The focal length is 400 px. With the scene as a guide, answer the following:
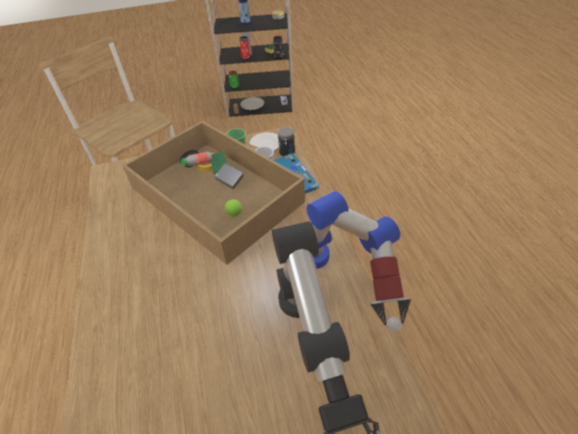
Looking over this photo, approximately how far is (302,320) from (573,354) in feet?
4.843

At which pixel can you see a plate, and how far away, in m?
[265,140], 1.817 m

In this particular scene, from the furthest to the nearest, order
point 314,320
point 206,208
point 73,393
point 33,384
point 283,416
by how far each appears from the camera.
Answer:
point 33,384
point 206,208
point 73,393
point 283,416
point 314,320

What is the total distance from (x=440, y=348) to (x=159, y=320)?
1243 mm

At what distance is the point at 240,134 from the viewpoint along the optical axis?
176.7 centimetres

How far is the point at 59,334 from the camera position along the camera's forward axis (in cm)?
192.0

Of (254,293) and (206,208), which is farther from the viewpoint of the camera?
(206,208)

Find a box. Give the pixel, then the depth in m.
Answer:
(228, 176), 1.578 m

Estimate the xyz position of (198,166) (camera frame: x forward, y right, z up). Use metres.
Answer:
(1.681, -0.384, 0.212)

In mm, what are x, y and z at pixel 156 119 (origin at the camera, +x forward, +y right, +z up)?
(2344, -781, 573)

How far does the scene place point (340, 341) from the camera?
904 millimetres

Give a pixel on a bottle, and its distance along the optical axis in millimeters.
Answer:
[197,159], 1587 millimeters

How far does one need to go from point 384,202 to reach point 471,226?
50.9 cm

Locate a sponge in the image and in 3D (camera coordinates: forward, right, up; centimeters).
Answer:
[218, 162], at (164.3, -29.3, 22.6)

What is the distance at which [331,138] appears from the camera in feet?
9.525

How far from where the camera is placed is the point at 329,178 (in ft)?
8.541

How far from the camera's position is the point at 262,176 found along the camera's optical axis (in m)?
1.632

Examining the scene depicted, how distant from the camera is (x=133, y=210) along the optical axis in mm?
1550

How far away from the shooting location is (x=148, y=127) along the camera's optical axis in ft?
7.530

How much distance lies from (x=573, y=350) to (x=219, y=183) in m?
1.702
